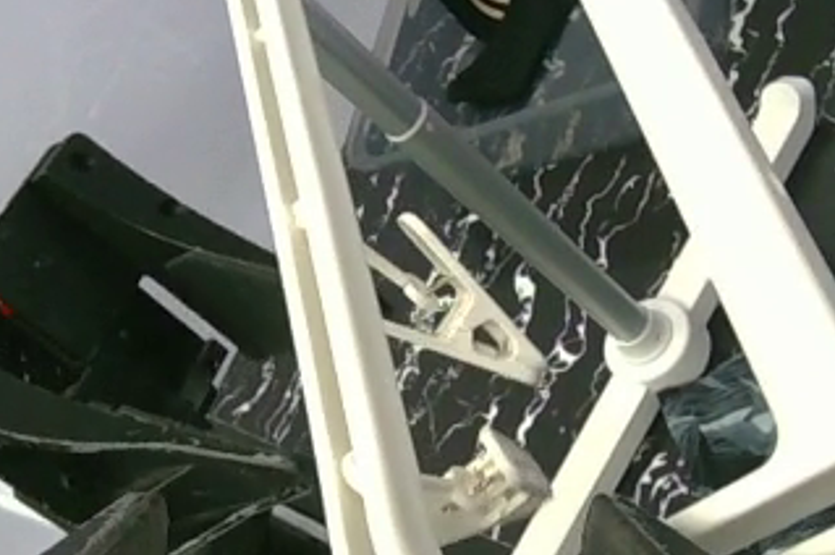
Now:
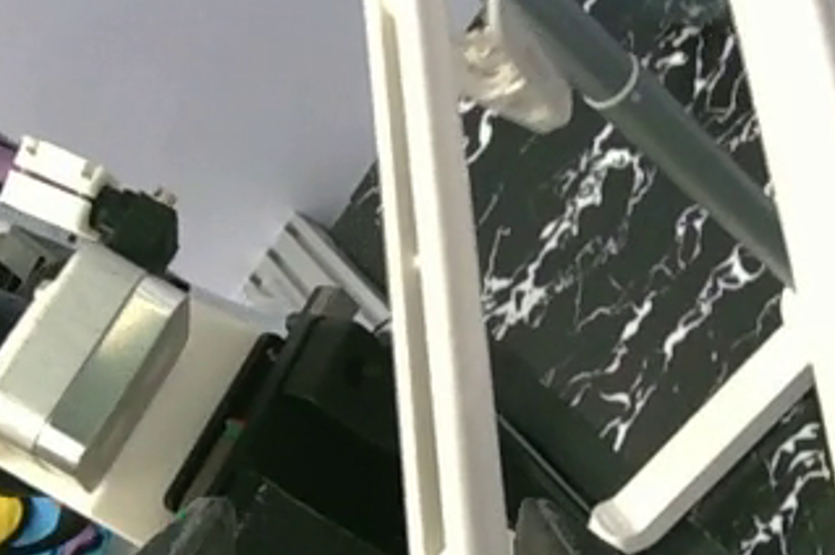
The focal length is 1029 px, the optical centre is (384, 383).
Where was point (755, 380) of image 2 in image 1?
[600, 430]
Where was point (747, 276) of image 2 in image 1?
[573, 357]
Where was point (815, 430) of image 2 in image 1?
[665, 457]
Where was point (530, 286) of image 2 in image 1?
hidden
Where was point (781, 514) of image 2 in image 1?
hidden
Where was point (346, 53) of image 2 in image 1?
hidden
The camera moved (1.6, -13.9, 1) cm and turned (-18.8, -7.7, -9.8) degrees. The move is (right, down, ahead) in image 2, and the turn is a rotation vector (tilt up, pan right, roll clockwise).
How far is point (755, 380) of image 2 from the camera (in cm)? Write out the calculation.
In image 1: (600, 430)
Lens distortion: small
With the camera's turn undone = (600, 430) rotated by (18.8, 7.7, 9.8) degrees = (778, 133)
Disparity in y = 133 - 380 = -247 px
Pixels from centre = 133 - 383 = -250 px
Depth = (focal length * move down - pixels from centre * move ahead) / disparity = (1029 * (-13.9) - (-250) * 1) / (-247) = (-14303.1 - (-250)) / (-247) = -14053.1 / (-247) = 56.9 cm
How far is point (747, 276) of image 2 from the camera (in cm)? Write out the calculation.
In image 1: (573, 357)
Lens distortion: small
With the camera's turn undone = (573, 357) rotated by (18.8, 7.7, 9.8) degrees = (770, 47)
Disparity in y = 47 - 276 = -229 px
Pixels from centre = 47 - 383 = -336 px
Depth = (focal length * move down - pixels from centre * move ahead) / disparity = (1029 * (-13.9) - (-336) * 1) / (-229) = (-14303.1 - (-336)) / (-229) = -13967.1 / (-229) = 61.0 cm
